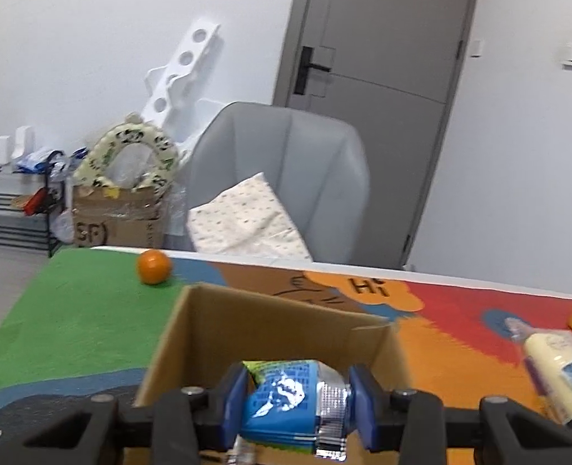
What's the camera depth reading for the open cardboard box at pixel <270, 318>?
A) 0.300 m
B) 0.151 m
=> A
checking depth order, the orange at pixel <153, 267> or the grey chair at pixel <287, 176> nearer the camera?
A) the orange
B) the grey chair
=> A
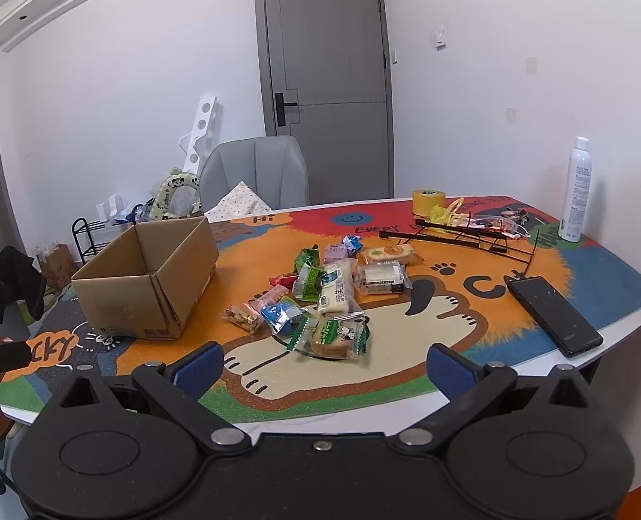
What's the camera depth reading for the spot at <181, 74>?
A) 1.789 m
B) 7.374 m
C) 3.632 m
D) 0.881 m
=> A
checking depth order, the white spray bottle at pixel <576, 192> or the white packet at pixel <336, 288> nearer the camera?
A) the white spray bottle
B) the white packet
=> B
